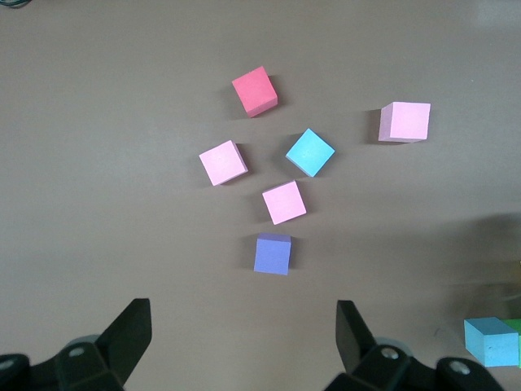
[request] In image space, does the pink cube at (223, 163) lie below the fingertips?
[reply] no
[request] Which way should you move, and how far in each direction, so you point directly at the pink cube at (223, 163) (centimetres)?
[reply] left 6.0 centimetres, up 9.0 centimetres
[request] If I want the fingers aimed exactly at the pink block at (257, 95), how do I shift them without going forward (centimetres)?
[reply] right 0.0 centimetres, up 20.6 centimetres
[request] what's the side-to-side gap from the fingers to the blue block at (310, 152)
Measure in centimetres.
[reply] right 9.2 centimetres
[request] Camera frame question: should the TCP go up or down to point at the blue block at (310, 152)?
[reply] up
